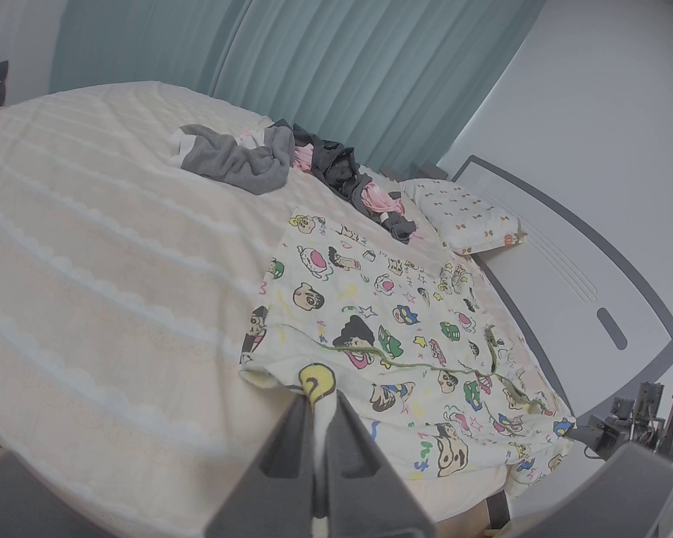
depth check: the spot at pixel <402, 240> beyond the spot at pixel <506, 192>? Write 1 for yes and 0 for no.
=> 0
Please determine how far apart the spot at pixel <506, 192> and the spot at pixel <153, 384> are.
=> 137.2 cm
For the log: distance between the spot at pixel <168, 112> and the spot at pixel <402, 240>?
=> 79.8 cm
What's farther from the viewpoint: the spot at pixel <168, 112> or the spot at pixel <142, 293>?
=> The spot at pixel <168, 112>
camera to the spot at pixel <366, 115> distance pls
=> 133.6 cm
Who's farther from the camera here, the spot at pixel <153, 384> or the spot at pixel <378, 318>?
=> The spot at pixel <378, 318>
